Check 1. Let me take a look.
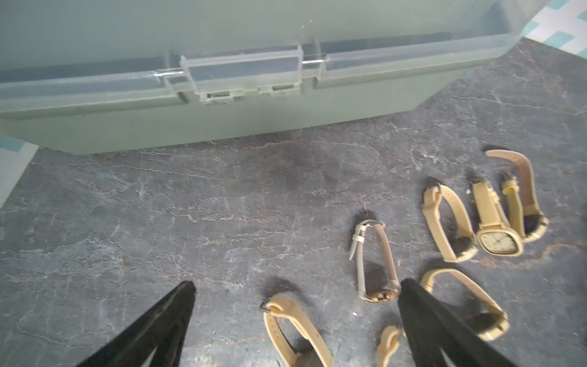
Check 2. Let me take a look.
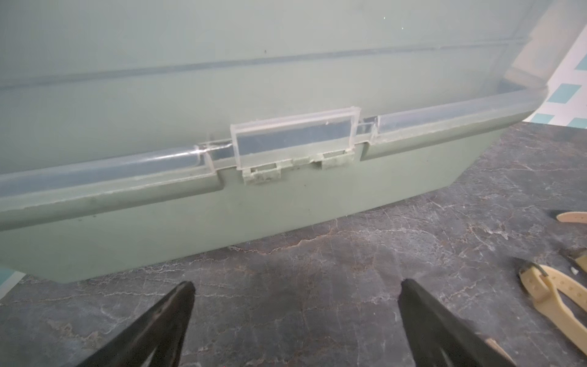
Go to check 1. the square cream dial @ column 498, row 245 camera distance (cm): 23.0
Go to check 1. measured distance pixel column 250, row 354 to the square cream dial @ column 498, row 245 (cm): 28.8
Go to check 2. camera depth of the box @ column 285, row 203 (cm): 15.5
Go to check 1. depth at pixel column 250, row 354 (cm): 19.7
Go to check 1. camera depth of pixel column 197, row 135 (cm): 20.8
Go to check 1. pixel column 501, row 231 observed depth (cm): 21.9
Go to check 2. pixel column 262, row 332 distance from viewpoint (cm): 15.4
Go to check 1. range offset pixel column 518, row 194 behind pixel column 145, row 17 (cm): 15.7
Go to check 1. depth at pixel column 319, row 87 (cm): 15.4
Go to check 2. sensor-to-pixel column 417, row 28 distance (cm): 9.6
